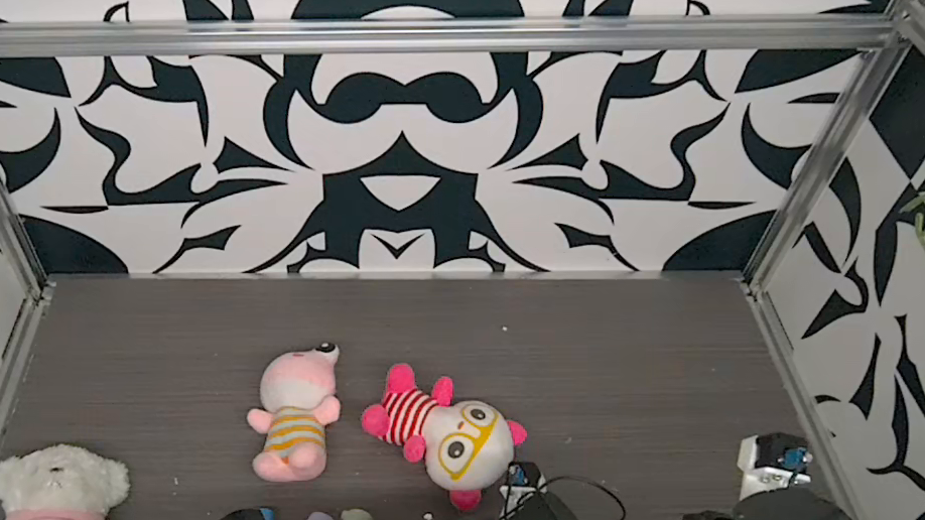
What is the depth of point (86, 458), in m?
0.94
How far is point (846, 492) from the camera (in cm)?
104.8
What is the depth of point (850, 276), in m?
1.05
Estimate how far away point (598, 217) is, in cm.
119.0
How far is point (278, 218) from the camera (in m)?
1.18
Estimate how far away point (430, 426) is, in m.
0.98
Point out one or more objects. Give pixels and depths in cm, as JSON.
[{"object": "white plush yellow glasses", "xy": [465, 446], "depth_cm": 94.3}, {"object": "pink plush striped shirt", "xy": [298, 387], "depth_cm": 100.6}]
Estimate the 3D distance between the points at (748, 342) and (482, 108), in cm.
55.2
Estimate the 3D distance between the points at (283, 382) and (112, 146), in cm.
41.9
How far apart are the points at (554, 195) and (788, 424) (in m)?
0.47
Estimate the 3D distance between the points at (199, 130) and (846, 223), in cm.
91.1
